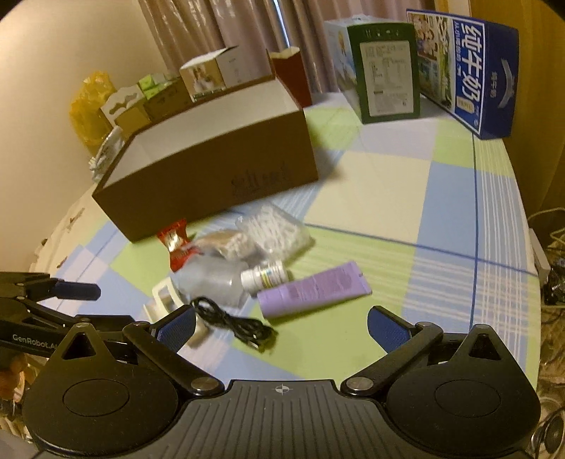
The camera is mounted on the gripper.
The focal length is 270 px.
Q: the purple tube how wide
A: 3.1 cm
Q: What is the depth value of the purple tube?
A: 26.0 cm
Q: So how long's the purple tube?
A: 11.1 cm
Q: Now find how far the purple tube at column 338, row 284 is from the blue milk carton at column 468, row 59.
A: 45.2 cm
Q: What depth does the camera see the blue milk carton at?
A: 28.7 cm
